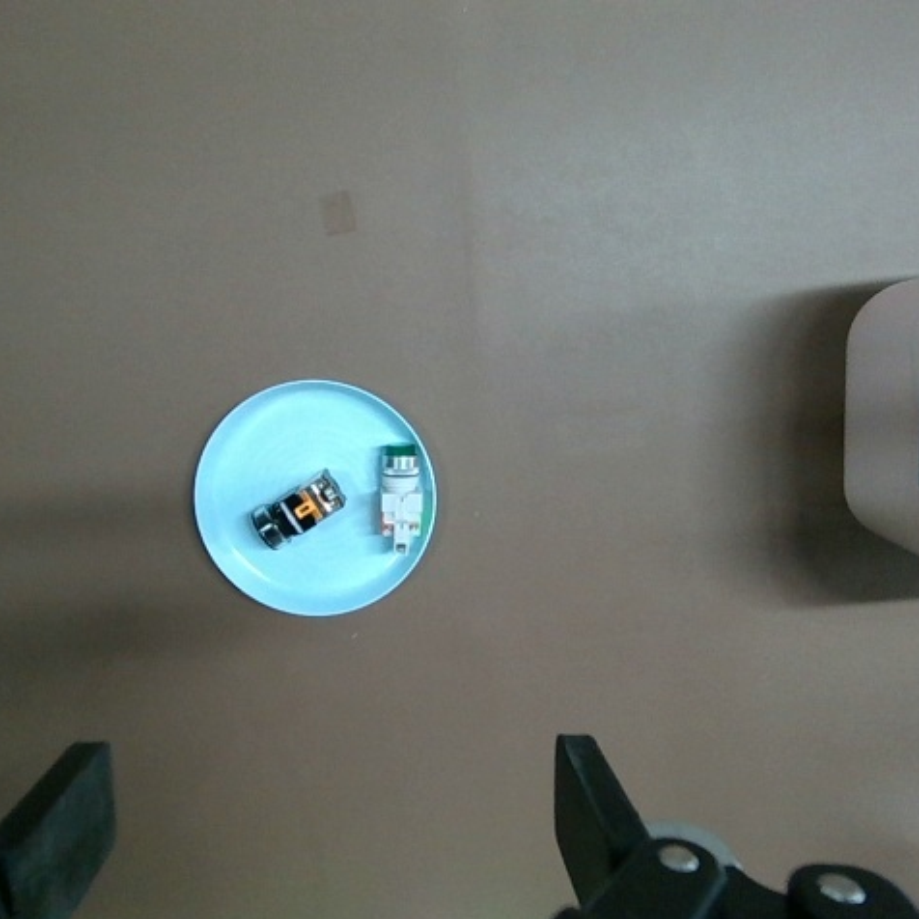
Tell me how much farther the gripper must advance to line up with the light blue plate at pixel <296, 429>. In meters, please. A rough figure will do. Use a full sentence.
Along where the gripper points, the separation between its tips and the light blue plate at pixel <296, 429> is 0.42 meters.
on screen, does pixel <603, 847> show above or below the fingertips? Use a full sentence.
In the camera image, pixel <603, 847> is below the fingertips.
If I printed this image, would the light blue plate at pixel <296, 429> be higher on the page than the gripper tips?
Yes.
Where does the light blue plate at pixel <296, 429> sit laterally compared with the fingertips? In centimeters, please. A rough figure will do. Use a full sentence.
Centering the tool tip on the light blue plate at pixel <296, 429> calls for a sideways translation of 6 centimeters left.
